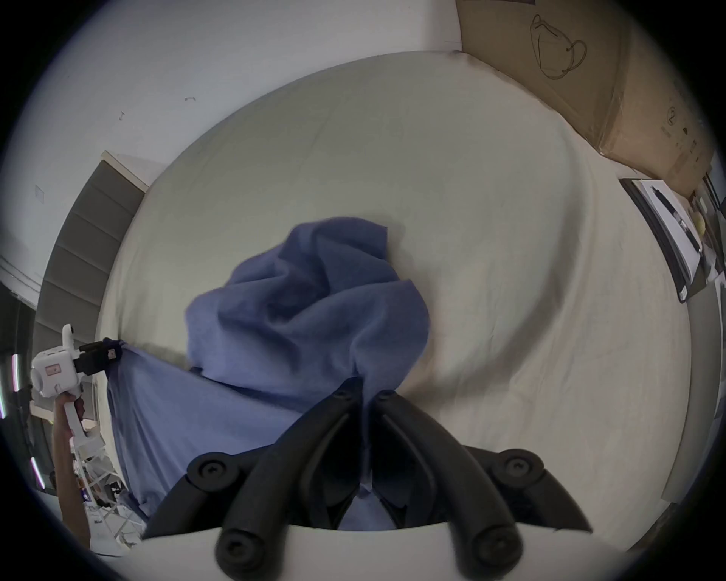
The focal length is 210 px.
- Measure how much further back the spot at pixel (238,210) is relative to the spot at pixel (343,371). Give it in cm.
- About 9.0cm.
- Depth reading at the spot at pixel (371,123), in cm?
- About 20.6cm.
- Work out which of the spot at pixel (513,131) and the spot at pixel (403,306) is closer to the camera.
- The spot at pixel (403,306).
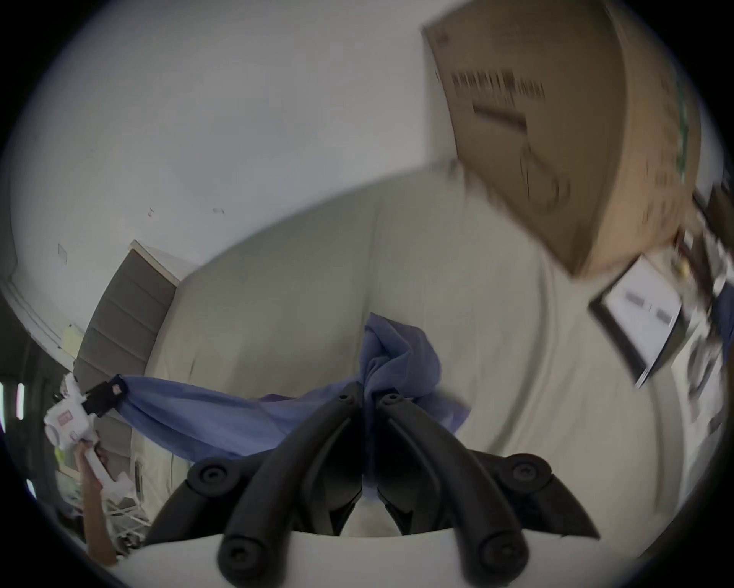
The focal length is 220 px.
- Measure how much further back the spot at pixel (425,111) is relative to the spot at pixel (495,443). Give it in cm.
- About 32.8cm.
- Depth reading at the spot at pixel (237,361), in cm?
- About 39.2cm.
- Work out which of the spot at pixel (230,192) and the spot at pixel (450,375) is closer to the camera.
- The spot at pixel (450,375).
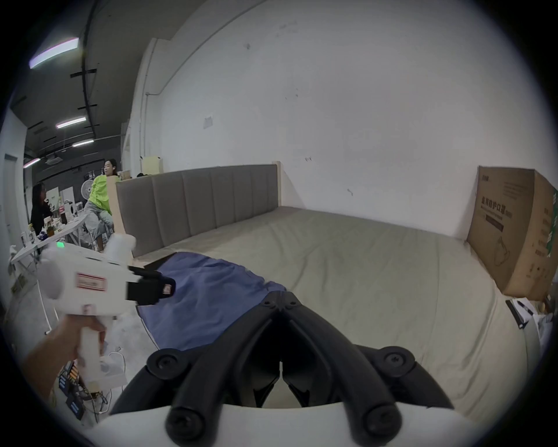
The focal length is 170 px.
- Depth reading at the spot at pixel (217,160), in cm?
- About 183.9cm.
- Work out which of the spot at pixel (214,110) and the spot at pixel (327,144) is closer to the camera.
- The spot at pixel (327,144).
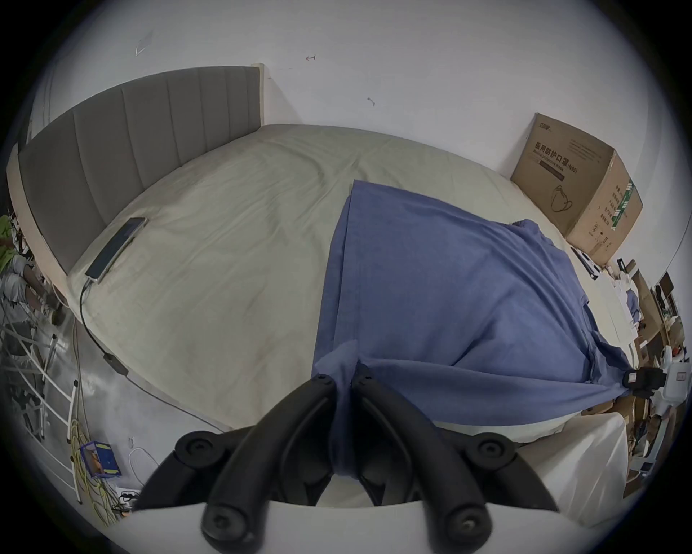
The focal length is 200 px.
- Depth reading at the spot at pixel (418,383), in cm?
- About 11.8cm.
- Work out which of the spot at pixel (194,321) and the spot at pixel (520,285) is closer to the camera.
- The spot at pixel (194,321).
